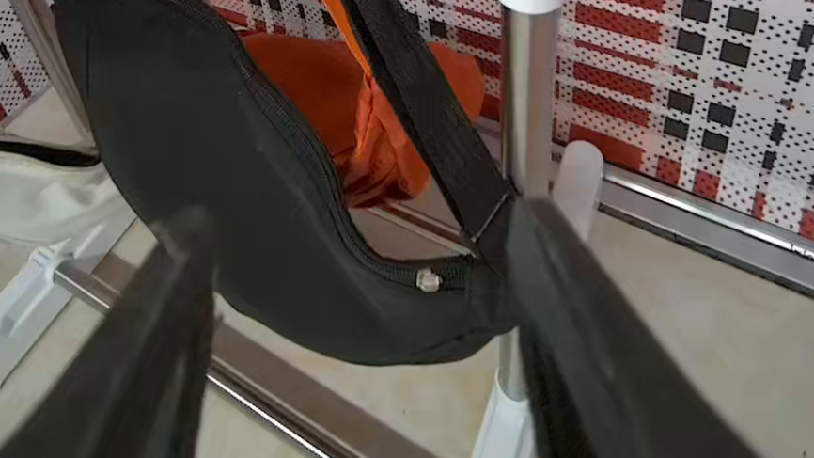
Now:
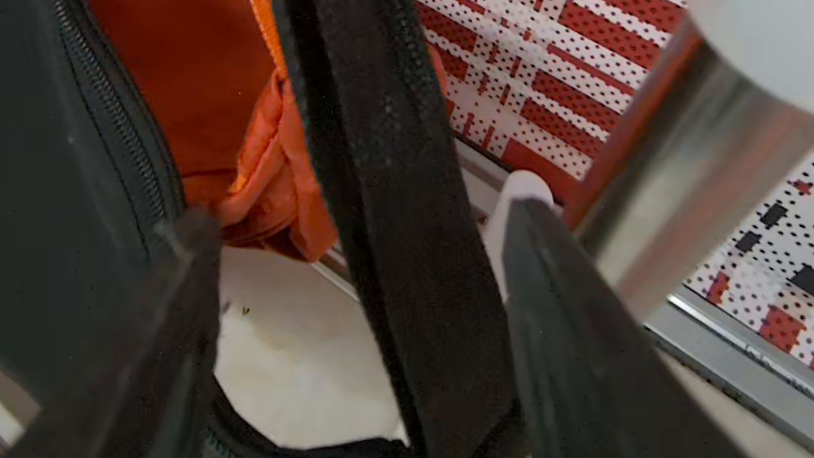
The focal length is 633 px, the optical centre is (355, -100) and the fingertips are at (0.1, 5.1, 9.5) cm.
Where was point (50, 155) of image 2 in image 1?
[254, 159]
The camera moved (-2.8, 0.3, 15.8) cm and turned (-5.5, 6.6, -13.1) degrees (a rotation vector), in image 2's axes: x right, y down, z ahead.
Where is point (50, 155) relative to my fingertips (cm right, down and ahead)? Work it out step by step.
Match in image 1: (254, 159)
Lens distortion: small, but non-square pixels can throw off triangulation
Depth ≈ 20.3 cm
Right of the camera ≈ -9.8 cm
Down from the camera ≈ 7.6 cm
Offset = (right, down, depth) - fingertips = (-9.8, 7.6, 20.3) - (0.1, 5.1, 9.5) = (-9.9, 2.5, 10.8) cm
Between the fingers? no
